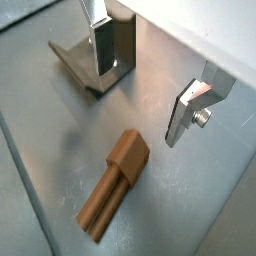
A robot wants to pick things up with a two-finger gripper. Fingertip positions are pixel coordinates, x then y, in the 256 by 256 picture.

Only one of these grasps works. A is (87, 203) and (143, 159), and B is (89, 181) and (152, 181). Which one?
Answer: B

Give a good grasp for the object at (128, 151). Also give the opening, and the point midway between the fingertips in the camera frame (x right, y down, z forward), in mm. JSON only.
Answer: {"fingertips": [[92, 159], [145, 205]], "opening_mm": 80, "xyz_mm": [-10, 48, 194]}

